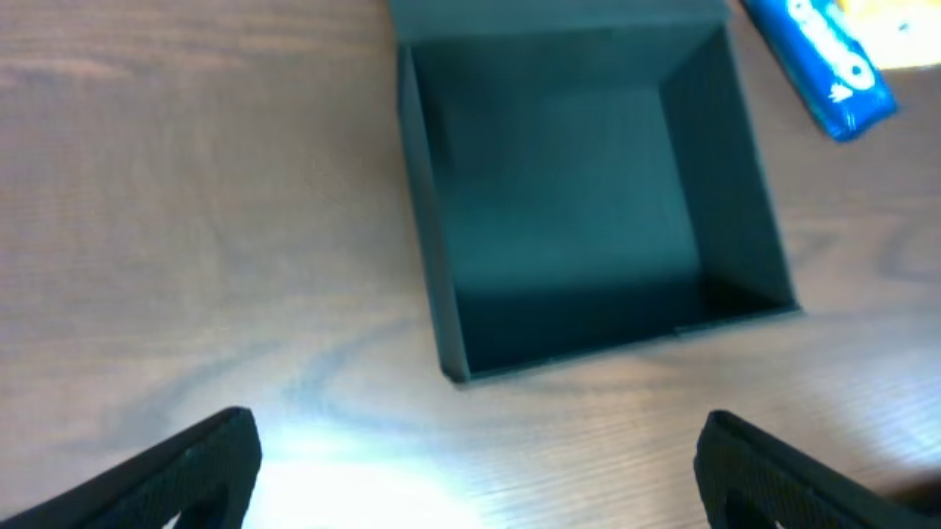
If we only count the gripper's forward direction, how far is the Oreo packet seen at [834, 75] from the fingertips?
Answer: 30.4cm along the approach axis.
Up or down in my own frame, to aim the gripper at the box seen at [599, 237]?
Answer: You'd move down.
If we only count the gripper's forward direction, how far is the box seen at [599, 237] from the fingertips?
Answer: 23.8cm along the approach axis.
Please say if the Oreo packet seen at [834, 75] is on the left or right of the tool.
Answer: From what I can see, right.
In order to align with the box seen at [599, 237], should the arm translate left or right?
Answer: Right, I think.
